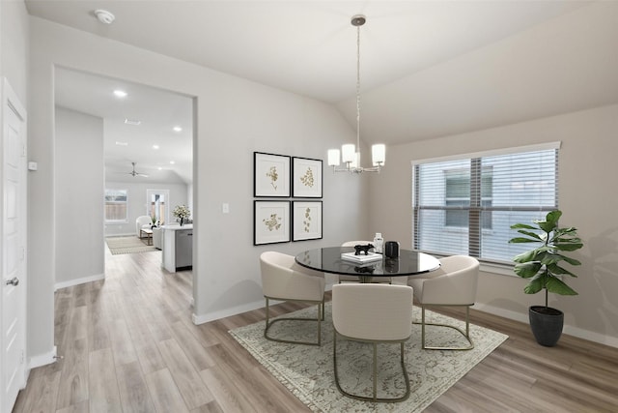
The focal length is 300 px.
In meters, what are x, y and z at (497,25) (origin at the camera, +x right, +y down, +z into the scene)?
(1.62, -1.55, 2.53)

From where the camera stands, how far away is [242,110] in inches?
143

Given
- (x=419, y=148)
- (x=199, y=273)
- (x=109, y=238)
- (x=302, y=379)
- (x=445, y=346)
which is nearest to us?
(x=302, y=379)

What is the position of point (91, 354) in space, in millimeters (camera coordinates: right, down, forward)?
(-1922, 1304, 2605)

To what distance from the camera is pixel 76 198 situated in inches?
190

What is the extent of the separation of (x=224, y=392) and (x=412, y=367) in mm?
1471

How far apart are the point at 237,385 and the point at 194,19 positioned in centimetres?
293

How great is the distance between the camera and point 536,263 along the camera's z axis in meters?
2.83

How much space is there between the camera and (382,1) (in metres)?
2.24

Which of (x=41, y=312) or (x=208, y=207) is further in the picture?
(x=208, y=207)

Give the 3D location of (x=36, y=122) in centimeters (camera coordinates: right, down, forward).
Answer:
(-222, -68, 241)

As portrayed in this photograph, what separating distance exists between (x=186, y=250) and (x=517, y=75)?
5712 mm

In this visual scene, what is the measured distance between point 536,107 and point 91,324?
17.6ft

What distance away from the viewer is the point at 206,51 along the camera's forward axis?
2990mm

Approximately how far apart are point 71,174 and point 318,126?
4.07 m

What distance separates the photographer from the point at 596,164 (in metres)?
2.90

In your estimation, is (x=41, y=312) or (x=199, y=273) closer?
(x=41, y=312)

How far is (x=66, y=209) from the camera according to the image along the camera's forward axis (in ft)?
15.5

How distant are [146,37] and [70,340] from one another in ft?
9.76

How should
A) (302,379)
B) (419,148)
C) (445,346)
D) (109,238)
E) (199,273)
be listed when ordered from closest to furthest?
(302,379) → (445,346) → (199,273) → (419,148) → (109,238)

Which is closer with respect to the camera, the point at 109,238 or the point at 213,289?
the point at 213,289

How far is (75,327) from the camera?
125 inches

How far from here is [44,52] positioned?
2.47 metres
